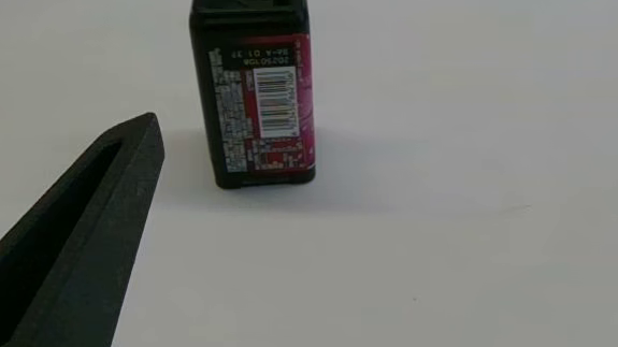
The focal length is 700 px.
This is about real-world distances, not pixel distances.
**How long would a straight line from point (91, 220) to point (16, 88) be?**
The distance of point (91, 220) from point (16, 88) is about 289 mm.

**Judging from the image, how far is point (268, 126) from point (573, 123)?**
In the real scene, point (268, 126) and point (573, 123) are separated by 148 mm, point to point.

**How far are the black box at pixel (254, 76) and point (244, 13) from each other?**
The 3D distance between the black box at pixel (254, 76) and point (244, 13) comes to 25 mm.

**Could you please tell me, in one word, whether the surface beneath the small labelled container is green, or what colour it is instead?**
White

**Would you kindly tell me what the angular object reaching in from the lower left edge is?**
It is a black finger of the gripper.

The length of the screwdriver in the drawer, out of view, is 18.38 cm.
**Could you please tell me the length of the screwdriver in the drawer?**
The screwdriver in the drawer is 18.38 cm long.

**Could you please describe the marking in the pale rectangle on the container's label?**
It is a barcode made of dark parallel lines.

